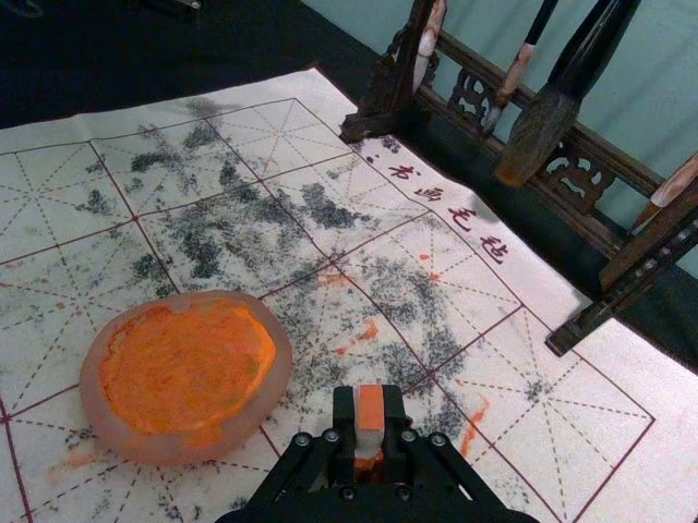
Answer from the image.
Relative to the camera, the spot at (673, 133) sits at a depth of 33.5cm.
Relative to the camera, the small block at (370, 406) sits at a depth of 14.4cm.
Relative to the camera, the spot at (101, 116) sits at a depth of 36.5cm.
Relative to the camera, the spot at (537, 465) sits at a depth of 23.0cm.
